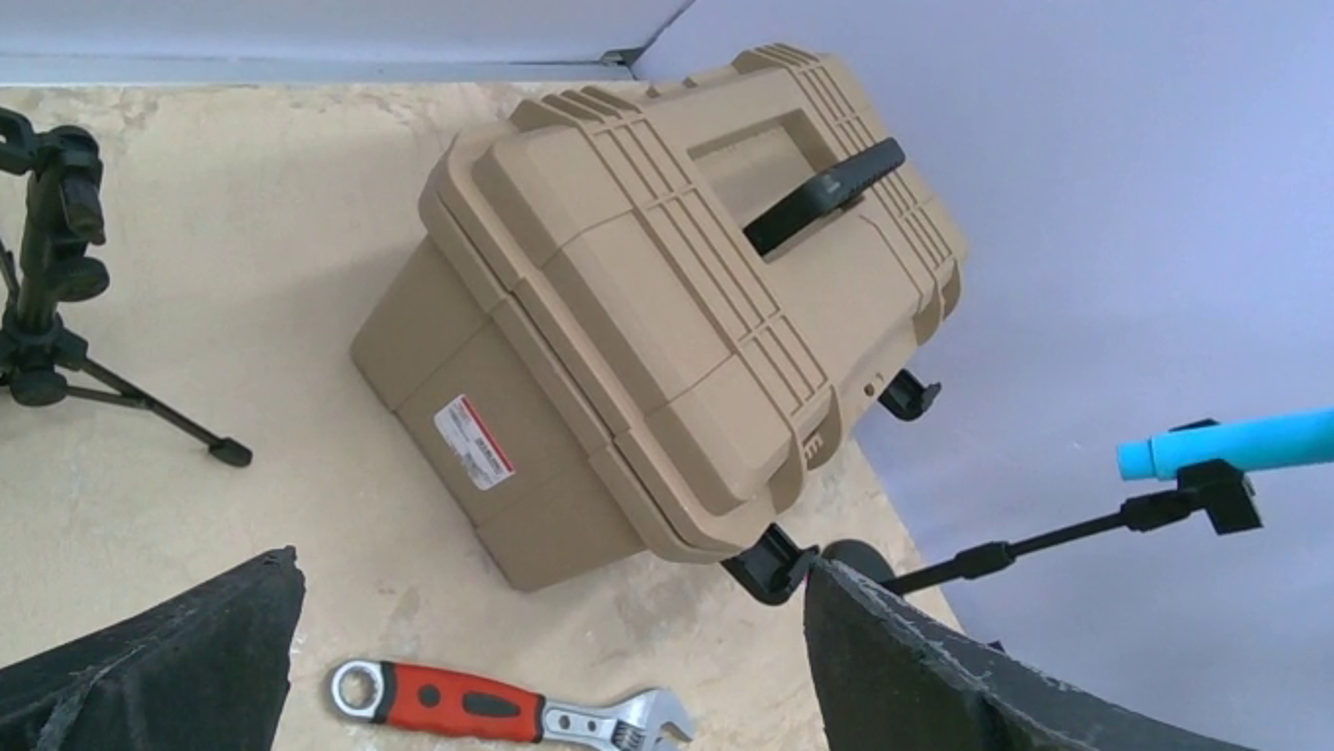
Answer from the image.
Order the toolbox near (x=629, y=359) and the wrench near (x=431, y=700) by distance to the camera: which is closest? The toolbox is in front.
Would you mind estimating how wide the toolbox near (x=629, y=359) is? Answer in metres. Somewhere near 0.248 metres.
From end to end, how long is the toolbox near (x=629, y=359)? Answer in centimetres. Roughly 35.4 centimetres.
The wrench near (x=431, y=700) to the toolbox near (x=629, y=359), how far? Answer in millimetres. About 233 millimetres.
